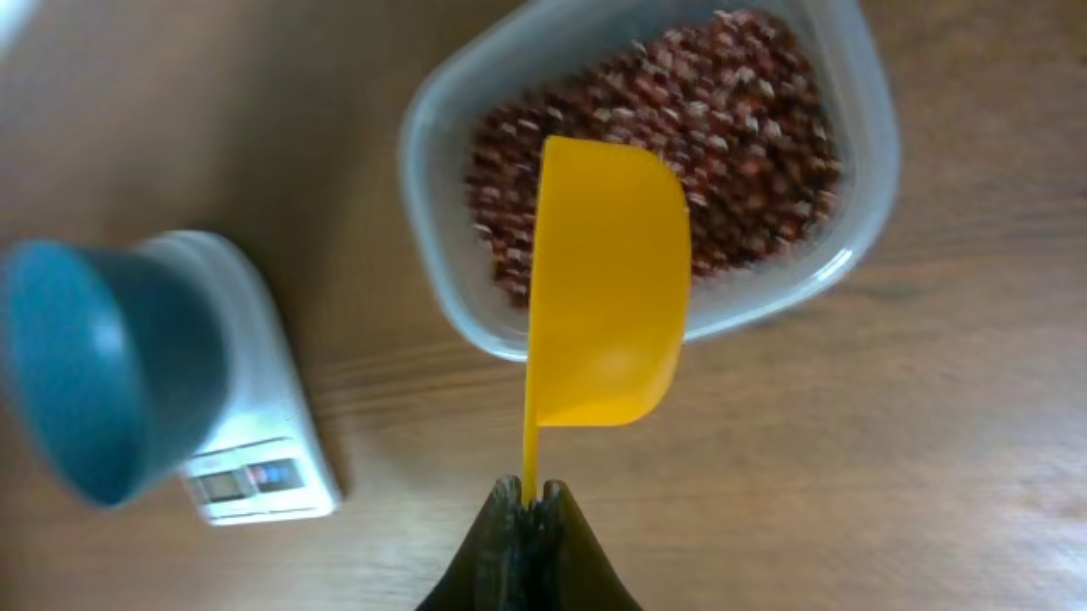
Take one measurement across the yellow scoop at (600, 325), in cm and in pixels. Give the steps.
Actual size ≈ 2.9 cm
Endpoints: (530, 320), (682, 332)
Size in the image = √((682 - 530)² + (332 - 320)²) = 152 px
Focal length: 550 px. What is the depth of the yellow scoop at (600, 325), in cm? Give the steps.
Distance from the camera = focal length × actual size / size in the image = 550 × 2.9 / 152 = 10.5 cm
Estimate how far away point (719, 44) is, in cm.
19.2
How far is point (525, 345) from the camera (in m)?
0.209
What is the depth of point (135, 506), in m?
0.547
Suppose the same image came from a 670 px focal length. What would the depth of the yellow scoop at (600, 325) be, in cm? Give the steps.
Distance from the camera = focal length × actual size / size in the image = 670 × 2.9 / 152 = 12.8 cm
